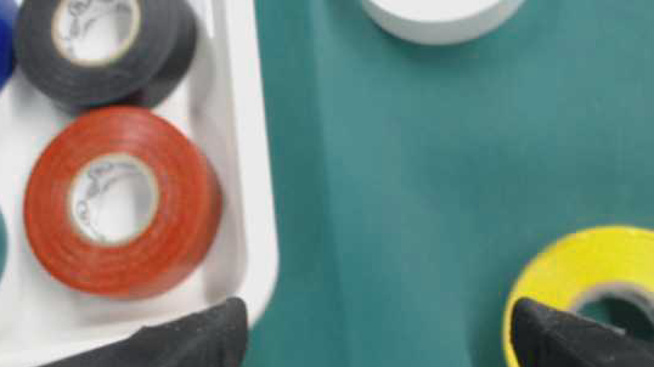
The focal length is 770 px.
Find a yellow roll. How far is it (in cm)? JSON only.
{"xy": [631, 264], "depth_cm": 26.1}
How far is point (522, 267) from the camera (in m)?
0.284
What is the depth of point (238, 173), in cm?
27.3
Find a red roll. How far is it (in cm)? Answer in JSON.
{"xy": [112, 146], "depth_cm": 29.7}
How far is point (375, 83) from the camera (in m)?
0.307
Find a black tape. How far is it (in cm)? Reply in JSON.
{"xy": [147, 72], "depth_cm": 30.1}
